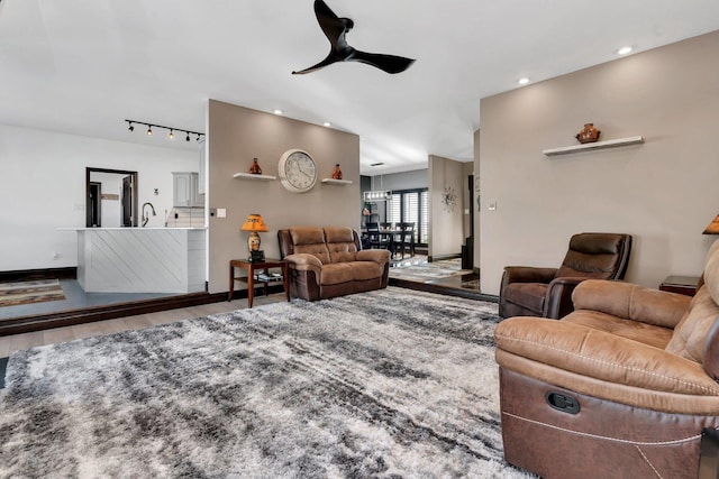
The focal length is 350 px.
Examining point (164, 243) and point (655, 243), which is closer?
point (655, 243)

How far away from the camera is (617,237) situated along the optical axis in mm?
3426

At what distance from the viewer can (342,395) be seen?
6.93 ft

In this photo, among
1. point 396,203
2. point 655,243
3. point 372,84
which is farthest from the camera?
point 396,203

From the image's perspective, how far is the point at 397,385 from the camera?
2.23 metres

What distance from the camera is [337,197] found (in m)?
6.20

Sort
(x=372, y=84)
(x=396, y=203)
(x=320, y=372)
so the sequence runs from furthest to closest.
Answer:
(x=396, y=203), (x=372, y=84), (x=320, y=372)

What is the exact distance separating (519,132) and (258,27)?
10.6 feet

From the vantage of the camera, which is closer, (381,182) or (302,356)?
(302,356)

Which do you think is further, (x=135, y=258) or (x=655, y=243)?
(x=135, y=258)

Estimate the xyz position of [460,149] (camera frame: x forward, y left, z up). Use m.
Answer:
(8.08, -2.31, 2.07)

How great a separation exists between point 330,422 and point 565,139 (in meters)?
3.96

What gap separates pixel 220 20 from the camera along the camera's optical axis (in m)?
2.98

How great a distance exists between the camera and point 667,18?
2959mm

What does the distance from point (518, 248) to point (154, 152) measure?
712 cm

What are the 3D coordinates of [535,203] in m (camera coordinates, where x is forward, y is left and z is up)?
(4.31, -2.16, 0.44)

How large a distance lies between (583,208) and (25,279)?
846 cm

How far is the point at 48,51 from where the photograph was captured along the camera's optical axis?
3.37m

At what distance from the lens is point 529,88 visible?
170 inches

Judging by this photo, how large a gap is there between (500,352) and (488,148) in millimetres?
3865

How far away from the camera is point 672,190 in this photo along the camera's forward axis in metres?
3.40

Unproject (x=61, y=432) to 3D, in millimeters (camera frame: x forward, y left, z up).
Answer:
(1730, 1470, -952)

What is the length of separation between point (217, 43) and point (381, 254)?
11.0 feet
